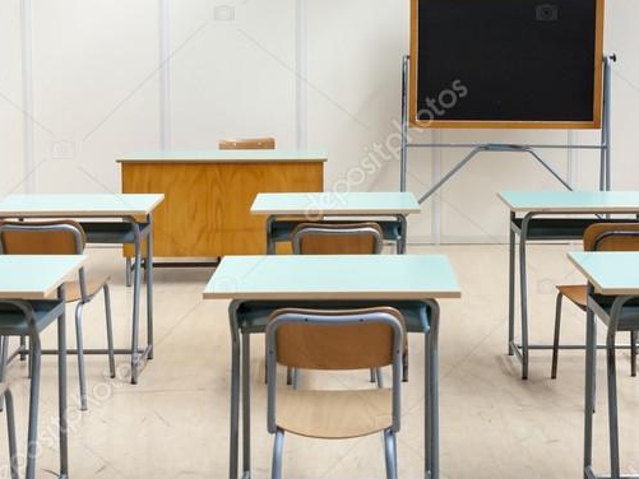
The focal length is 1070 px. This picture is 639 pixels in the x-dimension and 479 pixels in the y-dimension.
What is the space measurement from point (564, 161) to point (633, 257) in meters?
4.44

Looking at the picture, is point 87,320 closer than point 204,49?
Yes

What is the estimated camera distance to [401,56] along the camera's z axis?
306 inches

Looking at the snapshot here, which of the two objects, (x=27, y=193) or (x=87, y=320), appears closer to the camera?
(x=87, y=320)

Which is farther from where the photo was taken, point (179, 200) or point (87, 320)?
point (179, 200)

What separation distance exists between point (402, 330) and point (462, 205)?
17.4 feet

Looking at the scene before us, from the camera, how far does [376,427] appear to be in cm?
278

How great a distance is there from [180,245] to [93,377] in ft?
6.99

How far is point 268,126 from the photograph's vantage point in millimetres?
7852

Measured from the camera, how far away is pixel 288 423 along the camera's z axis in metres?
2.80

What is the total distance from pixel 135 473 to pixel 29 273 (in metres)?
0.81

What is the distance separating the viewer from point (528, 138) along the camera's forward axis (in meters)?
7.82

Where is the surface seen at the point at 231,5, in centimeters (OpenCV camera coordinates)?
(-64, -170, 775)

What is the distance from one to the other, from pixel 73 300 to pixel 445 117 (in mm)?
3762

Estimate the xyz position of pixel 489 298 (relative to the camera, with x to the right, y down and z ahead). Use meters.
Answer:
(0.97, 0.34, 6.16)

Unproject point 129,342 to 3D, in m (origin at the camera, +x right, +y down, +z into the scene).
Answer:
(-0.93, 0.50, 5.27)

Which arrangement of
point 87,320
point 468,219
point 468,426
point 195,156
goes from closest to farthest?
point 468,426 → point 87,320 → point 195,156 → point 468,219

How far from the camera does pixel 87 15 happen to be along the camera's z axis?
775cm

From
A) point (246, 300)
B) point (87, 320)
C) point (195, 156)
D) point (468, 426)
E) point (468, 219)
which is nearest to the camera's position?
point (246, 300)

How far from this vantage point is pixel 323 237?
419cm

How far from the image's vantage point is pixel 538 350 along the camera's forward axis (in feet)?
16.7

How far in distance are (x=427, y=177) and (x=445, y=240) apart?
1.61ft

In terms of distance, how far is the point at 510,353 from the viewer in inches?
197
